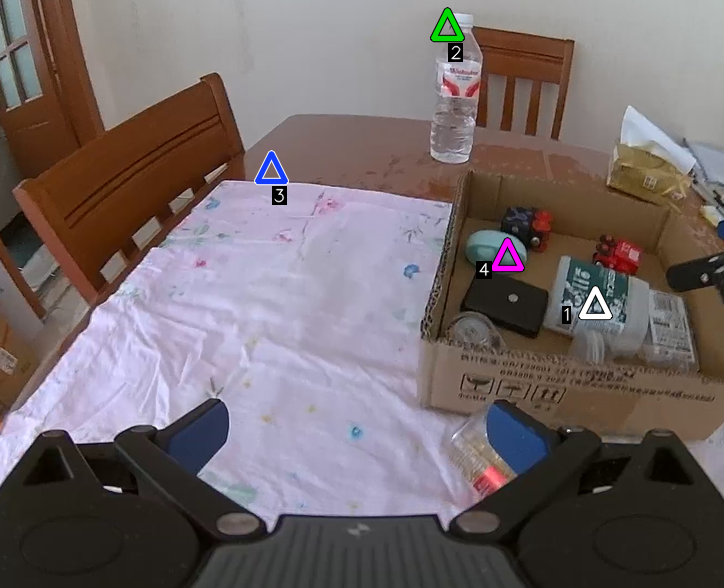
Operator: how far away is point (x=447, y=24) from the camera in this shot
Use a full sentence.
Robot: Seen from the camera, point (x=447, y=24) lies at a depth of 1057 millimeters.
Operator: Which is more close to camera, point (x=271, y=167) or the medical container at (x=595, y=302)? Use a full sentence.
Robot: Checking point (x=271, y=167) against the medical container at (x=595, y=302), the one with less depth is the medical container at (x=595, y=302).
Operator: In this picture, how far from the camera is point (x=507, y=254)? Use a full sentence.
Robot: From the viewpoint of this photo, point (x=507, y=254) is 353 millimeters away.
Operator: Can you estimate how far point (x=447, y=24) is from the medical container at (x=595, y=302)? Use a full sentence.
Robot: The distance separating the medical container at (x=595, y=302) and point (x=447, y=24) is roughly 1161 millimeters.
